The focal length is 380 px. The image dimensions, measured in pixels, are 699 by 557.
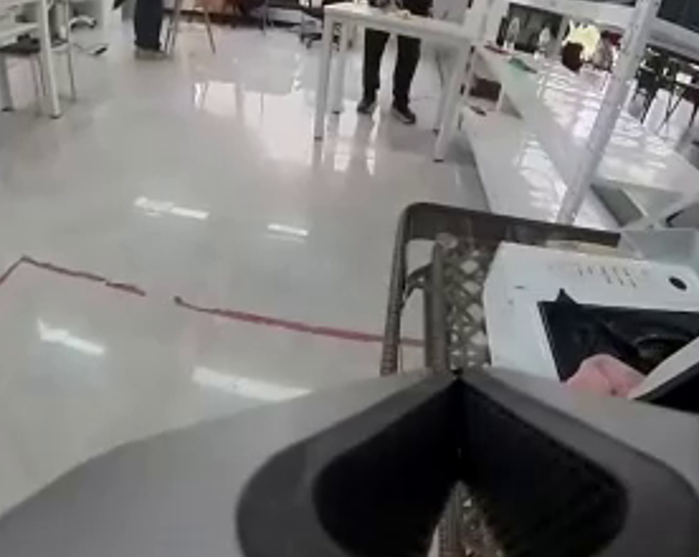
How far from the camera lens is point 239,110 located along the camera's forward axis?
2.42 metres

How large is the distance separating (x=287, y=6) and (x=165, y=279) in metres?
4.68

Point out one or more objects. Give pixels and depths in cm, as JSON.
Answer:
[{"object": "stove", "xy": [586, 292], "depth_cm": 32.4}]

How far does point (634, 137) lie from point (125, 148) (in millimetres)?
2426

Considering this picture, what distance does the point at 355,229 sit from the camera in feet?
5.29

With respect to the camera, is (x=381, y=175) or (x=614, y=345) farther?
(x=381, y=175)

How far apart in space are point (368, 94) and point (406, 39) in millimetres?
521

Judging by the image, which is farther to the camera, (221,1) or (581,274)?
(221,1)

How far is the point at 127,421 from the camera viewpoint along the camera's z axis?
0.97 metres

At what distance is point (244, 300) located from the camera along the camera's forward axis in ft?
4.25

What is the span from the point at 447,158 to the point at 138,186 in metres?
1.68

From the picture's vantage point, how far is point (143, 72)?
2803 millimetres

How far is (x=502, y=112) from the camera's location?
8.069 feet

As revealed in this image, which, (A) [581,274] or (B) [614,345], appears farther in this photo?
(A) [581,274]

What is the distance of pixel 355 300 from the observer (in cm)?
133.0

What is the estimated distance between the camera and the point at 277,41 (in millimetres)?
4052

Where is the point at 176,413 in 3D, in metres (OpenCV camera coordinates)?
(-0.445, 0.353, 1.000)

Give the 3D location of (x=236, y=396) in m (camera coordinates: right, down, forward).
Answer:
(-0.299, 0.313, 1.053)
